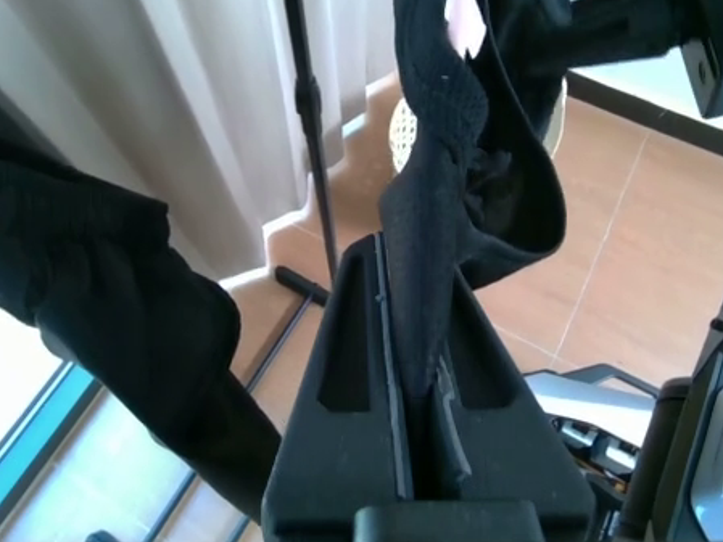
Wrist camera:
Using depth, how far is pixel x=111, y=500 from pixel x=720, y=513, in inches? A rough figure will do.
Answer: Around 51 inches, point to point.
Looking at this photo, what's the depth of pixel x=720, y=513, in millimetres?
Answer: It's about 367 millimetres away.
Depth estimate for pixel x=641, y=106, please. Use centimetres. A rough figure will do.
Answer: Roughly 163 centimetres.
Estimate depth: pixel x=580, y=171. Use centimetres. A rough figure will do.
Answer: Close to 162 centimetres.
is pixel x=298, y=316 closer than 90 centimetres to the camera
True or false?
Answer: false
